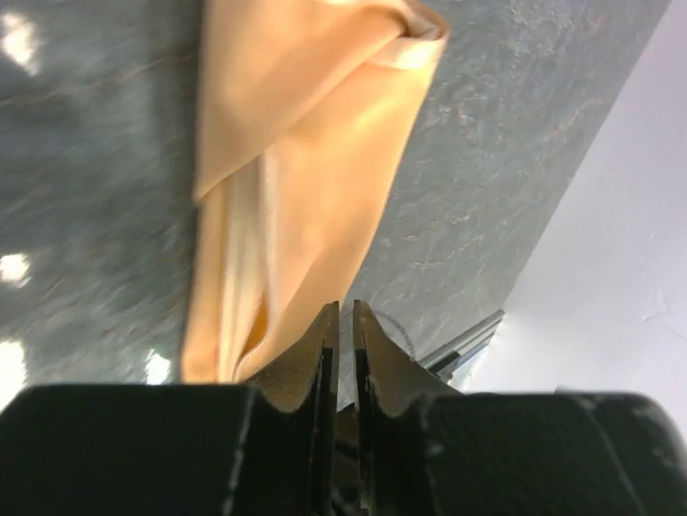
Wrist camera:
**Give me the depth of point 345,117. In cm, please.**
Approx. 16.6cm

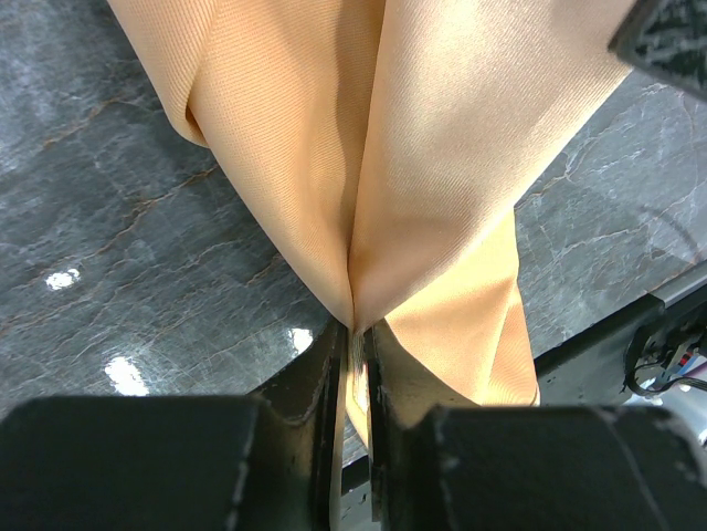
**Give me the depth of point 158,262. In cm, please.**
Approx. 10.9cm

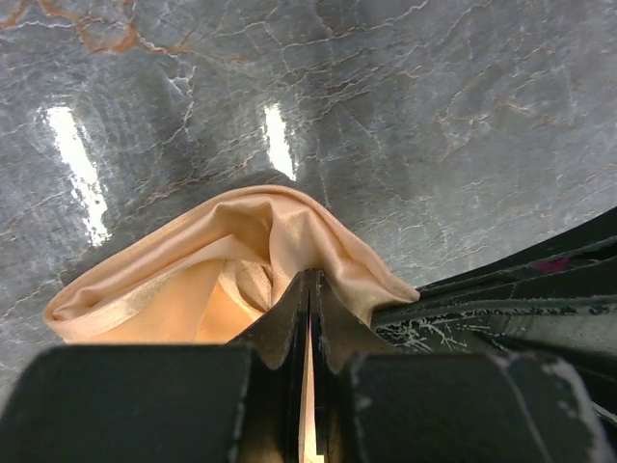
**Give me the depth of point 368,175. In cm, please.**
Approx. 16.6cm

